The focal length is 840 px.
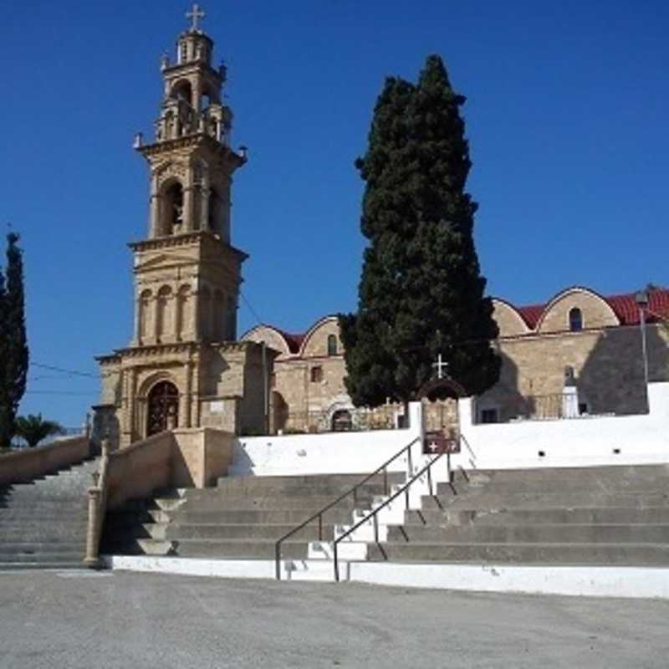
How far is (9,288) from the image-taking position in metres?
29.5

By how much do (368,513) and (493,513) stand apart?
2.96 meters

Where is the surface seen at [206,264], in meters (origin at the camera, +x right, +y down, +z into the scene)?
(-4.85, -2.64, 31.78)

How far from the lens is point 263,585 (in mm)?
13812

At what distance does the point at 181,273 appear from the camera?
31.6 m

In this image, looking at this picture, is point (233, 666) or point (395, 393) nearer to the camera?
point (233, 666)

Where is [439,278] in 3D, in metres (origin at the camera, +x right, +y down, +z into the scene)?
(2.99, -1.61, 23.97)

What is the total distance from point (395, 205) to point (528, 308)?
14.6 meters

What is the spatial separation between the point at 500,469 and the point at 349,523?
12.2 feet

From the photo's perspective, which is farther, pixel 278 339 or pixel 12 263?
pixel 278 339

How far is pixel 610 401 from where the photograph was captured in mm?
33125

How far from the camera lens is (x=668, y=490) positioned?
15453 mm

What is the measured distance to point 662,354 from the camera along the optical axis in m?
32.6

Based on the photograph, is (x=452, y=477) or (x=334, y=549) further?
(x=452, y=477)

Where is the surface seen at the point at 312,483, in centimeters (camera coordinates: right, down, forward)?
(-53, 356, 2008)

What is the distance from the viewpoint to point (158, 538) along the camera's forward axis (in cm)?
1836

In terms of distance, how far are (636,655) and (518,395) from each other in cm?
2791

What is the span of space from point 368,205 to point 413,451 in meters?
8.97

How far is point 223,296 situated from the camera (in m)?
32.7

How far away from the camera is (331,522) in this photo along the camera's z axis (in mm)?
17516

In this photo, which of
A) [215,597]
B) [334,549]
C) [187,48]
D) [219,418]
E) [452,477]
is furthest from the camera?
[187,48]

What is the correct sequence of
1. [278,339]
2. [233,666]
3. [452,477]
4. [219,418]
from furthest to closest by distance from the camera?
[278,339] > [219,418] > [452,477] > [233,666]

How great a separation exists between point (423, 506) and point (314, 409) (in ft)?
72.1
